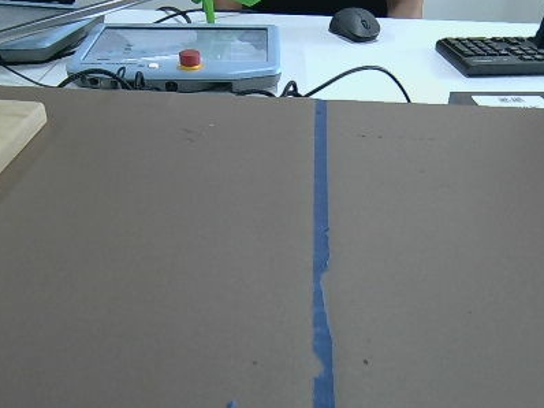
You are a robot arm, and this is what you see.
[request] What gripper opening do I need for the mouse located at (354, 23) (meters)? Number only.
[reply] 0.085
[request] Let me know the depth of the keyboard. Answer in meters. Number only.
[reply] 0.969
